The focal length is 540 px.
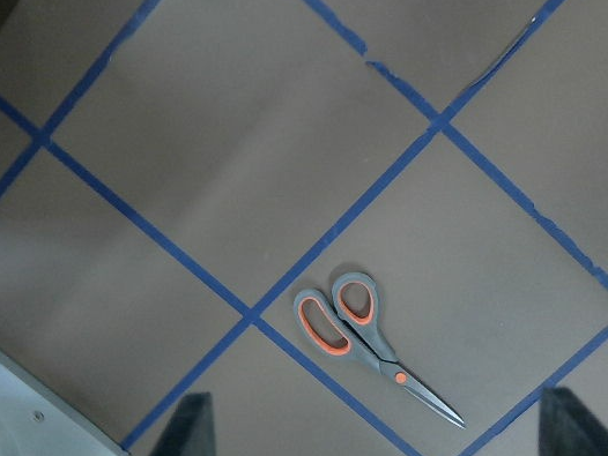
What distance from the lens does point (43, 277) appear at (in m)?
0.498

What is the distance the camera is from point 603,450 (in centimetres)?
11.1

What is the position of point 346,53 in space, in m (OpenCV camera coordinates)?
(0.034, -0.141, 0.429)

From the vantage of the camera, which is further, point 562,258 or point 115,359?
point 115,359

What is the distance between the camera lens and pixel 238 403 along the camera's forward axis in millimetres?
512

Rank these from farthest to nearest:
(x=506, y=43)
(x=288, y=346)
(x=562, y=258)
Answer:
(x=288, y=346)
(x=562, y=258)
(x=506, y=43)

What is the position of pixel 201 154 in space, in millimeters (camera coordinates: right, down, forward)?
(-87, -63, 459)

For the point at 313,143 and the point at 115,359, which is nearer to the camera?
the point at 313,143

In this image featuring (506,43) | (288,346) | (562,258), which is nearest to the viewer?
(506,43)

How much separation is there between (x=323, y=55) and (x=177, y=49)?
119 mm

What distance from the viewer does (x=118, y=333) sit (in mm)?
505

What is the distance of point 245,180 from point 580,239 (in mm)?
292

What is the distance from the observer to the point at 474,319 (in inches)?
18.66

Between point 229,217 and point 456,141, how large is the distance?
0.203 m

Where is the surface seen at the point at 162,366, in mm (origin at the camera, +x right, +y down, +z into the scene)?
(-131, 128, 509)

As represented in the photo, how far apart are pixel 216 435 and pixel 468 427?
238 mm

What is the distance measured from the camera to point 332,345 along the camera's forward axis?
0.490 m

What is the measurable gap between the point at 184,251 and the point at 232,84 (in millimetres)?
151

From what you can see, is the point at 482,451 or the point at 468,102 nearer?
the point at 468,102

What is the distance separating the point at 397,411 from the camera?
0.502m

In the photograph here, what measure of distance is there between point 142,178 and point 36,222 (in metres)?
0.105

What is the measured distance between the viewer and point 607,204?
44.0cm

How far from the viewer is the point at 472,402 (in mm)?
493
